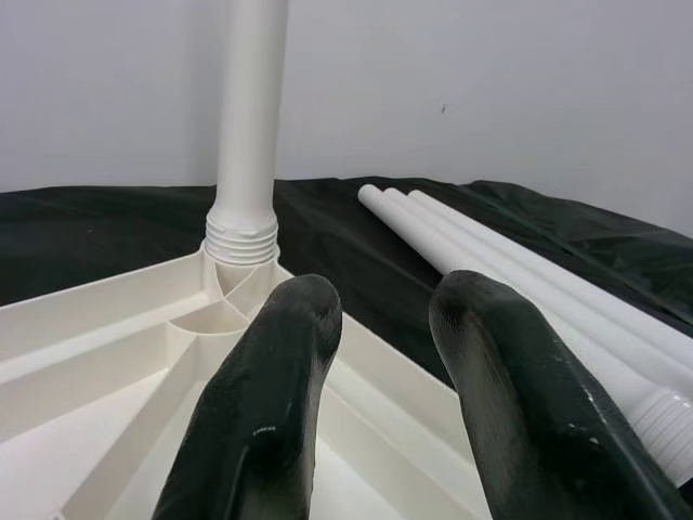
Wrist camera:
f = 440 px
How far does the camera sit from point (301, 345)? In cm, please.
I'd say 6.8 cm.

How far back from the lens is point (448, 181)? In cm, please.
I'd say 70.1 cm.

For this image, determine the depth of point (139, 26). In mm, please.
Roughly 402 mm from the viewpoint.

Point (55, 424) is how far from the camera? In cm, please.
20.7 cm or so.

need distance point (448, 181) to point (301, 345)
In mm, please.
Just about 667 mm.

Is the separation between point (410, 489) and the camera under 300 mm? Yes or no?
Yes.

